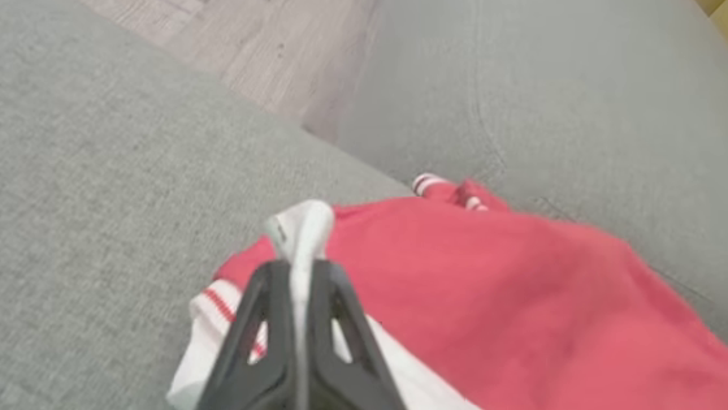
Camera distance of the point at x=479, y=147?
Relative to the camera, the point at x=479, y=147 sits at a depth of 47.3 cm.
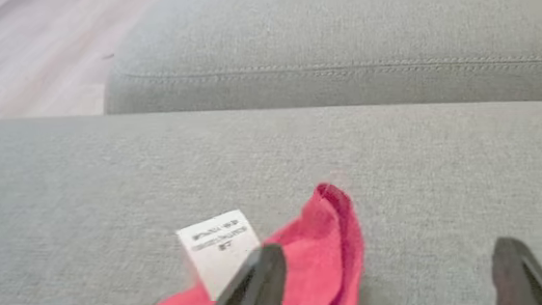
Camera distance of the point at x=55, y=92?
Relative to the camera, the point at x=55, y=92 sits at a depth of 136.9 cm.
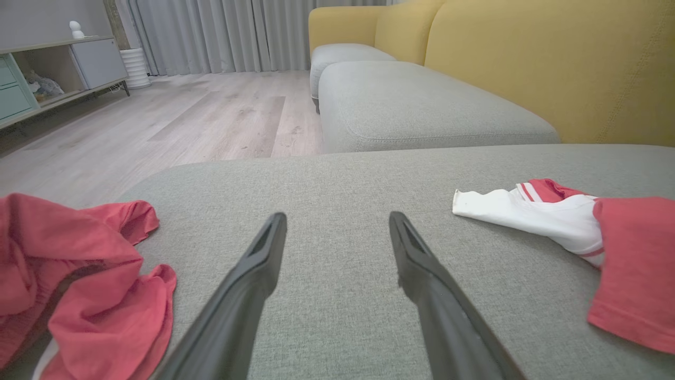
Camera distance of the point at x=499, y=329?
Relative to the camera, the point at x=499, y=329 sits at a depth of 17.3 cm.
